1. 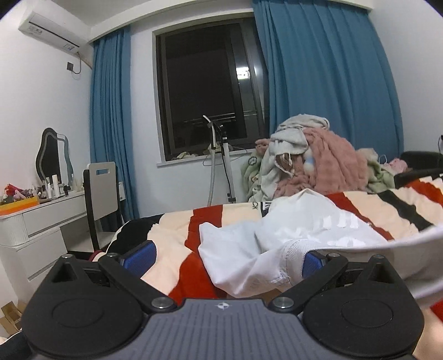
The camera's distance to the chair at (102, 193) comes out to 1.18 metres.
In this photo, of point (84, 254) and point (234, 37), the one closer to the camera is point (84, 254).
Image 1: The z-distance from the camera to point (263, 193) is 1.29 metres.
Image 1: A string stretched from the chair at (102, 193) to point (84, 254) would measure 0.43 metres.
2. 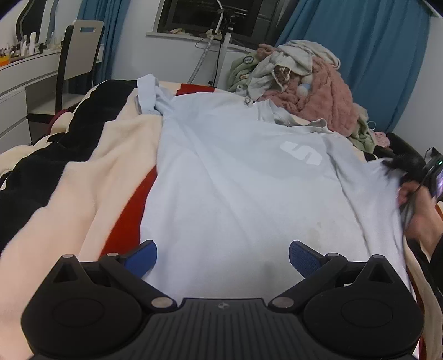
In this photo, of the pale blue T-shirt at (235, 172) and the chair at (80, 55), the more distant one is the chair.
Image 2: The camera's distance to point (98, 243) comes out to 0.14 metres.
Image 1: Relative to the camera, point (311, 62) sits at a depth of 1.47 metres.
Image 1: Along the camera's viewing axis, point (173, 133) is 1.88 metres out.
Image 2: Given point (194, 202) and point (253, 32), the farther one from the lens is point (253, 32).
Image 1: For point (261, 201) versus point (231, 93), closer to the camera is point (261, 201).
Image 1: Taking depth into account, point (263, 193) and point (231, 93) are 1.08 metres apart.
